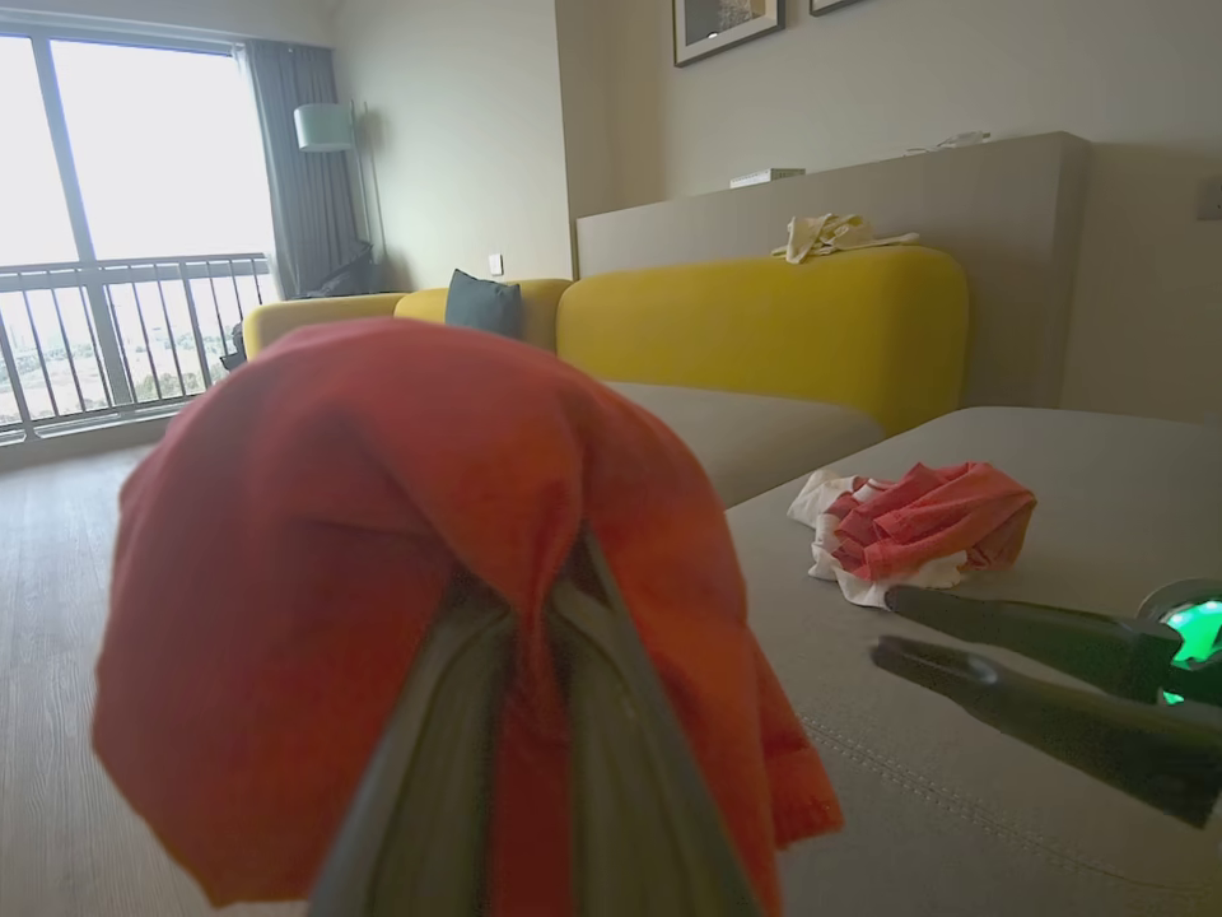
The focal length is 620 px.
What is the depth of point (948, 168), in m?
1.285
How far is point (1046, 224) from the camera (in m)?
1.176
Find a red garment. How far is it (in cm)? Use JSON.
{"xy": [951, 511], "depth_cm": 49.4}
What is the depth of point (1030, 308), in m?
1.221
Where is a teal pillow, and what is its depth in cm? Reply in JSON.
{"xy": [481, 303], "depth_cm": 204.3}
